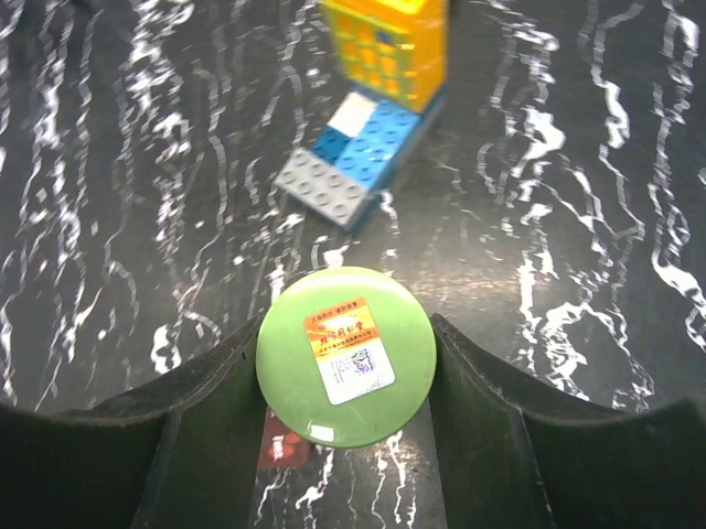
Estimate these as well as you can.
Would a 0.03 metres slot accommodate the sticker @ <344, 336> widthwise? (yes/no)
Yes
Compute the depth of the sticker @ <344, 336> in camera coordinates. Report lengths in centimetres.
11.7 centimetres
